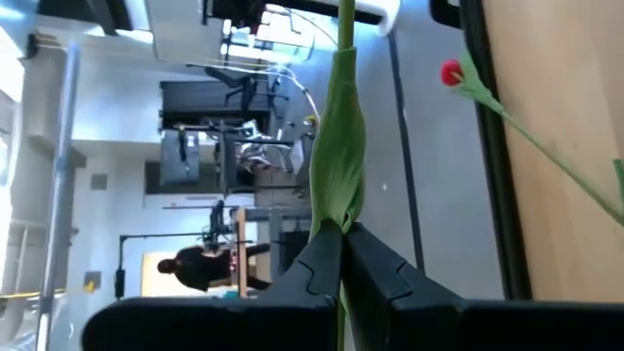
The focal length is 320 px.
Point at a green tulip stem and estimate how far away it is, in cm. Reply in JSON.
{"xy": [340, 127], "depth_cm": 9.9}
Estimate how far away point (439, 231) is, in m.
1.628
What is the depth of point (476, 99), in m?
0.401
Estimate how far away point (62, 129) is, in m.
3.057
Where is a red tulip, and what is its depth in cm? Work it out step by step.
Location: (450, 72)
Opposite edges: (451, 59), (451, 86)
Span in the image = 86 - 59 = 27 px
Physical span ≈ 4.0 cm
Depth = focal length * physical span / span in the image = 320 * 4.0 / 27 = 47.4 cm
